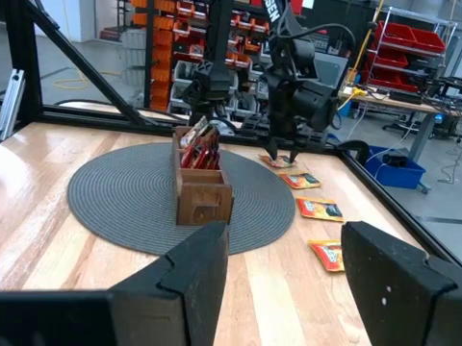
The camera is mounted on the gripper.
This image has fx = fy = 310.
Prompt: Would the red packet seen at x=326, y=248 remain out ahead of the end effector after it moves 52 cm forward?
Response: No.

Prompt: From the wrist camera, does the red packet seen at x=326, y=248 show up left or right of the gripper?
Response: Right.

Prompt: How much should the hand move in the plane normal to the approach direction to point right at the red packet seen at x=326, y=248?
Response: 9.1 cm to the right and 20.4 cm down.

